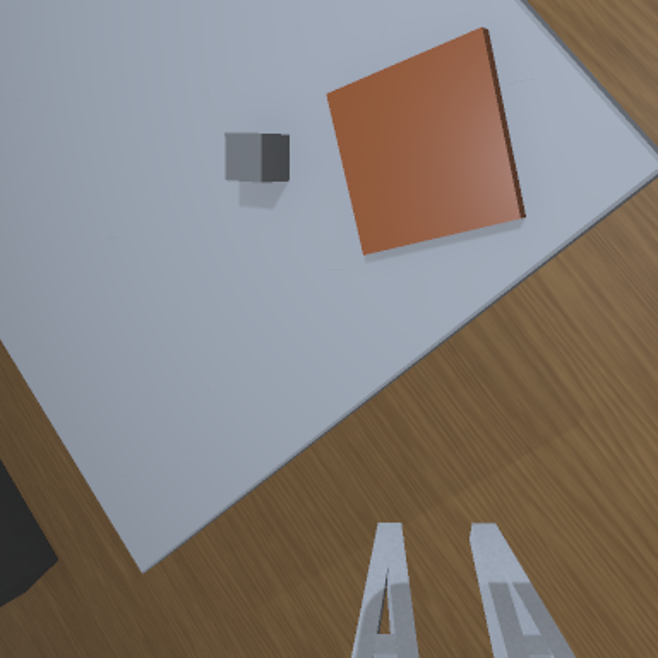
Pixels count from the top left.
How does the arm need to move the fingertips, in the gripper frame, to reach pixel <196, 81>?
Left by 4.8 inches, then up by 0.7 inches, then forward by 15.7 inches
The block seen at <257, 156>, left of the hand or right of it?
Left
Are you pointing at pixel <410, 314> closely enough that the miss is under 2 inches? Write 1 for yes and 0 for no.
0
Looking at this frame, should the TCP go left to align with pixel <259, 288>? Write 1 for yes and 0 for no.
1
